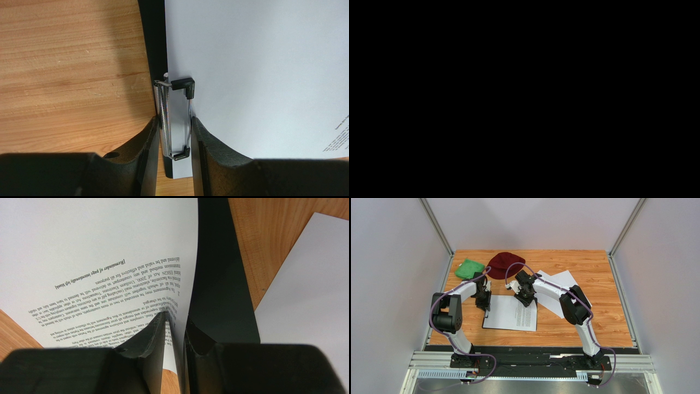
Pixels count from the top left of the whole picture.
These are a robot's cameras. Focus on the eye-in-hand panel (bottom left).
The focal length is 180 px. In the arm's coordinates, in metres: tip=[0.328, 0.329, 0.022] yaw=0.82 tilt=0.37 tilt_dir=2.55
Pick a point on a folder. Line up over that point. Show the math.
Folder: pixel (221, 279)
Where the gripper would land: (171, 315)
Error right in the picture ≈ 0.037 m
Error up in the picture ≈ 0.035 m
Picture right, in the arm's axes = (cos(yaw), sin(yaw)) = (cos(0.82), sin(0.82)) = (0.682, 0.731)
Picture up, in the arm's axes = (-sin(yaw), cos(yaw)) = (-0.731, 0.682)
Move = error right * picture right + error up * picture up = 0.037 * (0.682, 0.731) + 0.035 * (-0.731, 0.682) = (0.000, 0.051) m
Goal = tip + move = (0.328, 0.329) + (0.000, 0.051) = (0.328, 0.380) m
Length of the move = sqrt(0.000^2 + 0.051^2) = 0.051 m
Lined up before the move (within 0.02 m)? 0.051 >= 0.02, so no
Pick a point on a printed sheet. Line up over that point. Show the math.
Printed sheet: pixel (102, 251)
Where the gripper would land: (171, 315)
Error right in the picture ≈ -0.048 m
Error up in the picture ≈ 0.055 m
Picture right, in the arm's axes = (cos(yaw), sin(yaw)) = (cos(0.82), sin(0.82)) = (0.682, 0.731)
Picture up, in the arm's axes = (-sin(yaw), cos(yaw)) = (-0.731, 0.682)
Move = error right * picture right + error up * picture up = -0.048 * (0.682, 0.731) + 0.055 * (-0.731, 0.682) = (-0.073, 0.002) m
Goal = tip + move = (0.328, 0.329) + (-0.073, 0.002) = (0.255, 0.331) m
Length of the move = sqrt((-0.073)^2 + 0.002^2) = 0.073 m
Lined up before the move (within 0.02 m)? 0.073 >= 0.02, so no
